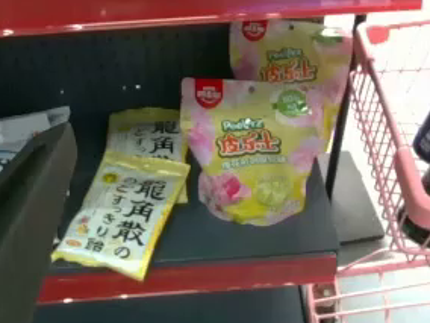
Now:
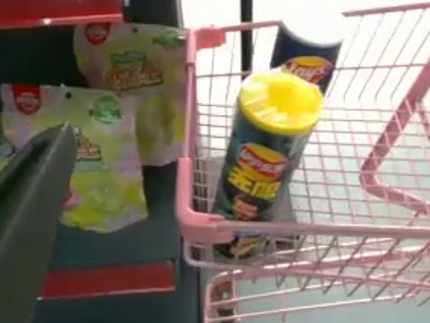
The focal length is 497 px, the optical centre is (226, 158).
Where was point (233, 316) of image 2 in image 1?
[335, 313]
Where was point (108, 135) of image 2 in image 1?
[291, 128]
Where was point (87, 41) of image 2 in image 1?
[244, 38]
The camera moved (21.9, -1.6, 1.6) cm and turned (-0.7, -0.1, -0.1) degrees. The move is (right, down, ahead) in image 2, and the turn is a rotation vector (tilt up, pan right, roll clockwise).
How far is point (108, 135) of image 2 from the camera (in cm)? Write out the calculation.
In image 1: (291, 128)
Lens distortion: small
Corrected for the turn = (291, 128) rotated by (0.7, 0.1, 0.1) degrees = (292, 122)
Parallax in x = 292 - 108 = 184 px
Pixels from centre = 292 - 226 = 66 px
Depth = (focal length · move right - pixels from centre · move ahead) / parallax = (497 · 21.9 - 66 · 1.6) / 184 = (10884.3 - 105.6) / 184 = 10778.7 / 184 = 58.6 cm
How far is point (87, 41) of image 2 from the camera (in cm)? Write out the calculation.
In image 1: (244, 38)
Lens distortion: small
Corrected for the turn = (244, 38) rotated by (0.7, 0.1, 0.1) degrees = (245, 32)
Parallax in x = 245 - 87 = 158 px
Pixels from centre = 245 - 226 = 19 px
Depth = (focal length · move right - pixels from centre · move ahead) / parallax = (497 · 21.9 - 19 · 1.6) / 158 = (10884.3 - 30.4) / 158 = 10853.9 / 158 = 68.7 cm
